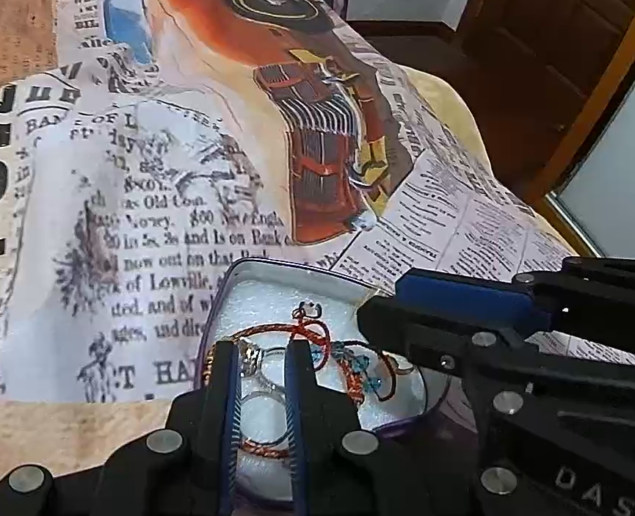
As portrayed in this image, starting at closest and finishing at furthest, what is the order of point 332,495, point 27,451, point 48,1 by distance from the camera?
point 332,495 → point 27,451 → point 48,1

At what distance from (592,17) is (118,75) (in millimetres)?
1733

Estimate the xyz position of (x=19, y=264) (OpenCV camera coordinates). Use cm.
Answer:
(-12.2, 0.4, 15.7)

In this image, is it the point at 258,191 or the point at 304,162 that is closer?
the point at 258,191

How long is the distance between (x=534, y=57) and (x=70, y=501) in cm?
199.6

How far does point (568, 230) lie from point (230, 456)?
1285mm

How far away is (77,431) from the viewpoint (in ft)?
0.470

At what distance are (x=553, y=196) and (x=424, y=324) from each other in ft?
4.029

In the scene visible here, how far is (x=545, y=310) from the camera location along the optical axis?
13.4 centimetres

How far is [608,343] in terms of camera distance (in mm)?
128

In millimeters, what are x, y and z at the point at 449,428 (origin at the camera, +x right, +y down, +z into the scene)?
(60, 75, 184)

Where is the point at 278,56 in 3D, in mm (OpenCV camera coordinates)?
(-36, -203, 423)

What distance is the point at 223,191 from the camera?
221 millimetres

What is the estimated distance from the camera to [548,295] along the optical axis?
0.460ft

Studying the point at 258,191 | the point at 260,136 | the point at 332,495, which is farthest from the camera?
the point at 260,136

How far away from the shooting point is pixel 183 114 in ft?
0.778

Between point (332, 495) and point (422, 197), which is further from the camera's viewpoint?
point (422, 197)

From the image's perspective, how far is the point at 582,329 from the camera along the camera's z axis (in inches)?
5.26

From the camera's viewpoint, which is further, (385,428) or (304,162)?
(304,162)

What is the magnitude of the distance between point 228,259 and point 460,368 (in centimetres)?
12.6

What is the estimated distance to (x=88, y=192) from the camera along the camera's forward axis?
181mm

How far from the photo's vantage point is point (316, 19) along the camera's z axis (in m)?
0.490

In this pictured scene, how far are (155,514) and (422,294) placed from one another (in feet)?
0.388
